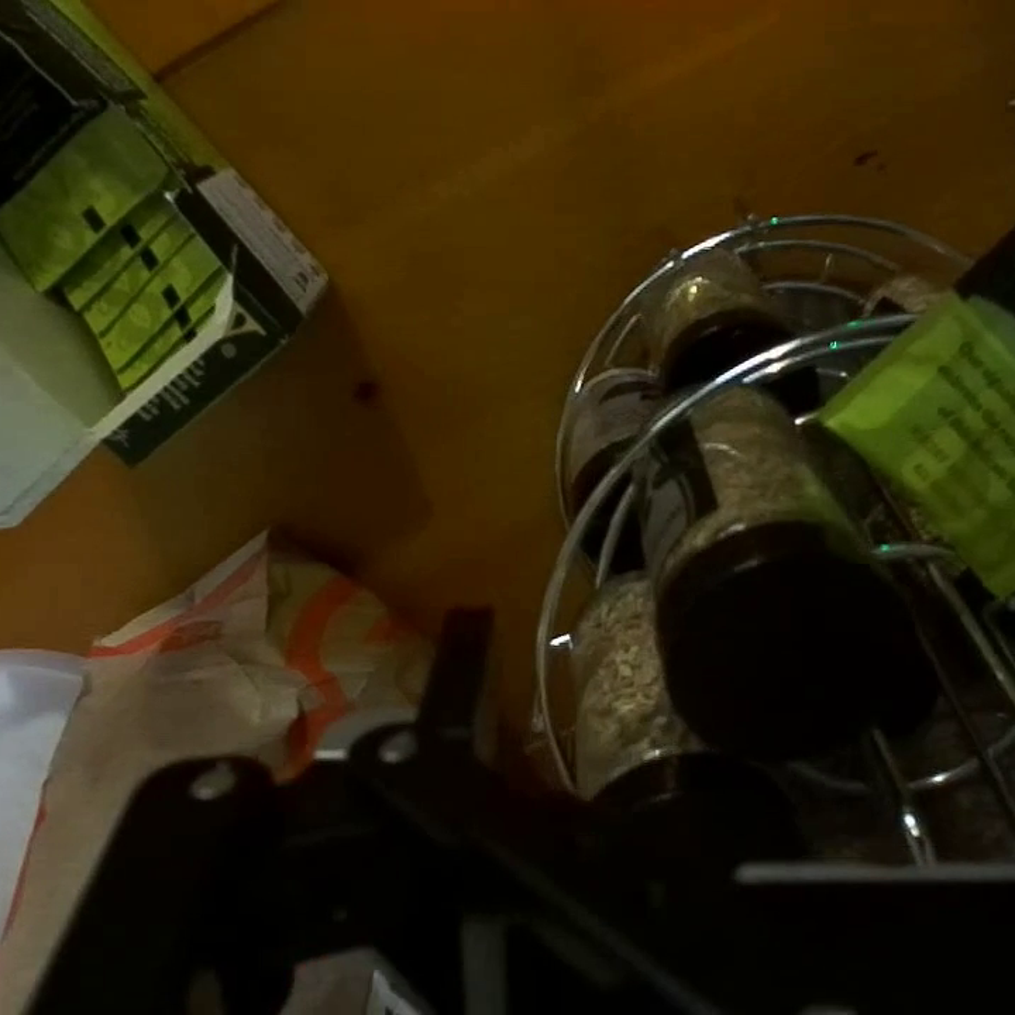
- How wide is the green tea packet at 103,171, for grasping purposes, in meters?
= 0.029
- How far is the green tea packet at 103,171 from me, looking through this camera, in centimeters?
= 32.8
